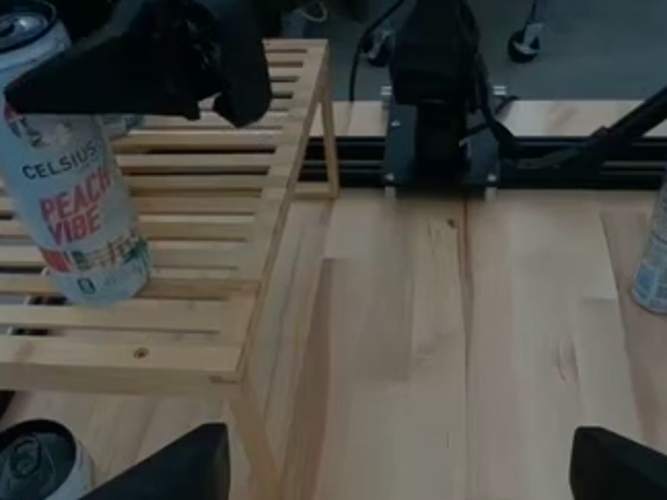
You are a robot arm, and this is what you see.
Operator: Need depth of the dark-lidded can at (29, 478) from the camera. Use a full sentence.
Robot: In this image, the depth of the dark-lidded can at (29, 478) is roughly 338 mm.
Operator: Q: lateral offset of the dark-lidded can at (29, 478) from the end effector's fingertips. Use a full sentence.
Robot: I need to move sideways to line up with the dark-lidded can at (29, 478), and the move is 177 mm to the left.
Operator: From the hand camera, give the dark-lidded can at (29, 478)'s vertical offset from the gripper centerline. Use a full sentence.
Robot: Relative to where the jaws point in the wrist view, the dark-lidded can at (29, 478) is 123 mm down.
